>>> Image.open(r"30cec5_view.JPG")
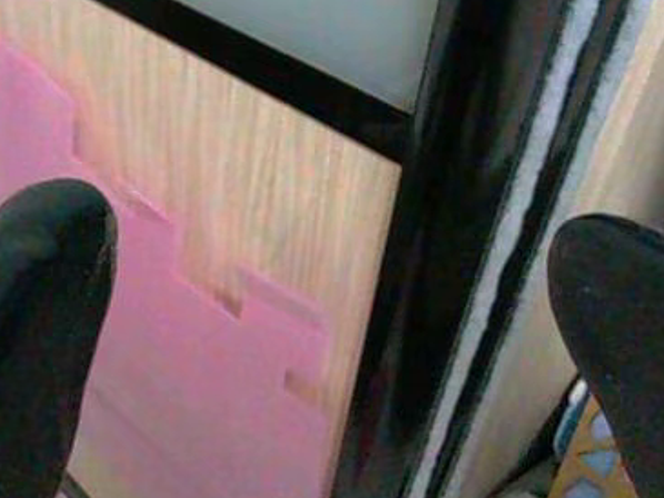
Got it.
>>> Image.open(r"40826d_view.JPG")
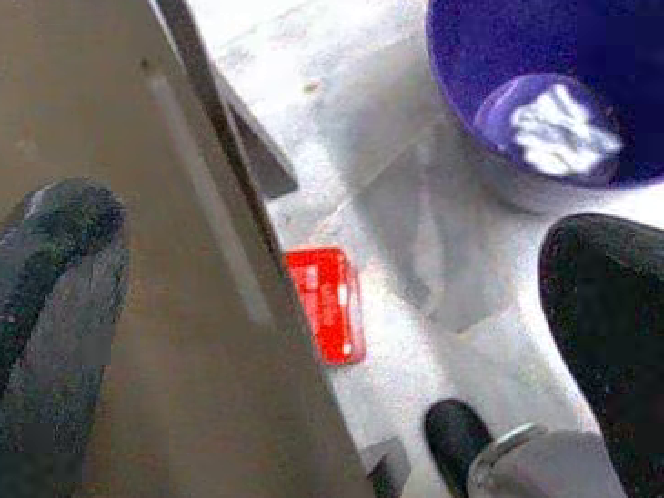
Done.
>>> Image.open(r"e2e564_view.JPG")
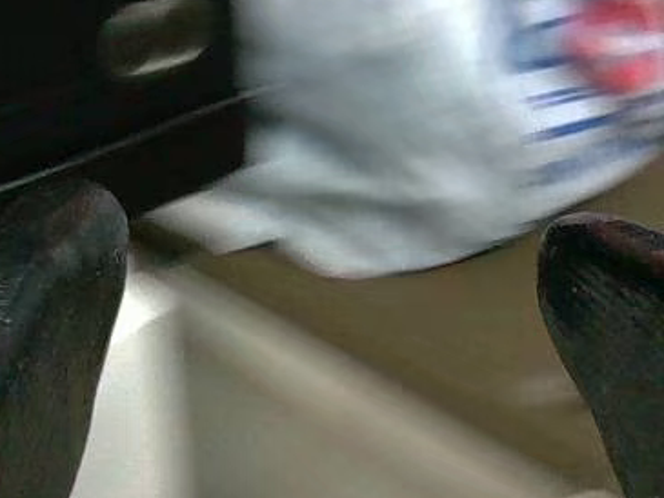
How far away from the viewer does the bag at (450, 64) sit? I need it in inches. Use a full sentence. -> Looking through the camera, the bag at (450, 64) is about 13.0 inches away.
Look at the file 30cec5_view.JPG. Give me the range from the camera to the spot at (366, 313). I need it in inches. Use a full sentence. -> The camera depth at the spot at (366, 313) is 12.7 inches.
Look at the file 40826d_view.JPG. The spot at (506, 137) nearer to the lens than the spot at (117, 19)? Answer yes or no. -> No.
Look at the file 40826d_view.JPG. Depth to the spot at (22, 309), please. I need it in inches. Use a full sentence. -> The range from the camera to the spot at (22, 309) is 2.7 inches.
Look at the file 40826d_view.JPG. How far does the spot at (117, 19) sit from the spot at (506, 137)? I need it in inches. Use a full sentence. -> Taking depth into account, the spot at (506, 137) and the spot at (117, 19) are 22.4 inches apart.
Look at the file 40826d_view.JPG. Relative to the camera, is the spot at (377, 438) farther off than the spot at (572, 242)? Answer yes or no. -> Yes.
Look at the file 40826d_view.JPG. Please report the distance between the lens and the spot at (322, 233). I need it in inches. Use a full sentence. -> The spot at (322, 233) has a depth from the camera of 33.8 inches.
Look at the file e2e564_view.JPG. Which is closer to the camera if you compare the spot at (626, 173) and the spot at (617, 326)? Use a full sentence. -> For the spot at (626, 173) versus the spot at (617, 326), closer to the camera is the spot at (617, 326).
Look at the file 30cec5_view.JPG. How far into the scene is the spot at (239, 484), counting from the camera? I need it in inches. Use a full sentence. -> The spot at (239, 484) has a depth from the camera of 19.0 inches.
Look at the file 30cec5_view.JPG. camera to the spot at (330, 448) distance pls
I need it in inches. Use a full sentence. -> The depth of the spot at (330, 448) is 15.3 inches.
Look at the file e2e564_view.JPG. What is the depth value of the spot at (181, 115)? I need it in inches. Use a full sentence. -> Looking through the camera, the spot at (181, 115) is about 9.9 inches away.
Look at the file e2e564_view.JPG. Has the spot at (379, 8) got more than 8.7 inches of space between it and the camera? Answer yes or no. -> Yes.
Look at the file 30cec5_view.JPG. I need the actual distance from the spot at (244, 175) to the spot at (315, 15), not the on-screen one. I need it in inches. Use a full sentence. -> Between the spot at (244, 175) and the spot at (315, 15), the distance is 3.5 inches.
